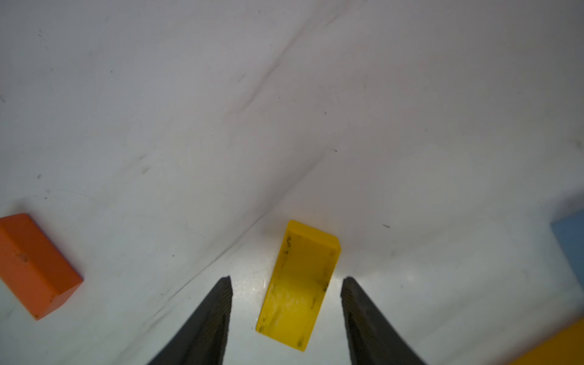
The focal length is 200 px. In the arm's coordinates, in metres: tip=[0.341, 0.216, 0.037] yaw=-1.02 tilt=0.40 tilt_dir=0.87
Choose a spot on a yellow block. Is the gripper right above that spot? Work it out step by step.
Yellow block: at (307, 260)
Going straight down, the gripper lands at: (289, 277)
Offset right in the picture: about 0.009 m
Offset up in the picture: about 0.010 m
Picture right, in the arm's axes = (cos(yaw), sin(yaw)) = (cos(-1.02), sin(-1.02)) = (0.523, -0.852)
Picture up, in the arm's axes = (-sin(yaw), cos(yaw)) = (0.852, 0.523)
Move = offset right * picture right + offset up * picture up = 0.009 * (0.523, -0.852) + 0.010 * (0.852, 0.523) = (0.013, -0.002) m
Goal = tip + move = (0.341, 0.216) + (0.013, -0.002) = (0.354, 0.214) m
Length of the move = sqrt(0.013^2 + (-0.002)^2) = 0.013 m
Lined up (within 0.02 m)? 0.013 < 0.02, so yes
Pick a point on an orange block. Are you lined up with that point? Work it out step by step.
Orange block: at (53, 282)
Going straight down, the gripper lands at: (289, 277)
Offset right in the picture: about -0.145 m
Offset up in the picture: about -0.013 m
Picture right, in the arm's axes = (cos(yaw), sin(yaw)) = (cos(-1.02), sin(-1.02)) = (0.523, -0.852)
Picture up, in the arm's axes = (-sin(yaw), cos(yaw)) = (0.852, 0.523)
Move = offset right * picture right + offset up * picture up = -0.145 * (0.523, -0.852) + (-0.013) * (0.852, 0.523) = (-0.087, 0.117) m
Goal = tip + move = (0.341, 0.216) + (-0.087, 0.117) = (0.254, 0.333) m
Length of the move = sqrt((-0.087)^2 + 0.117^2) = 0.146 m
Lined up (within 0.02 m)? 0.146 >= 0.02, so no
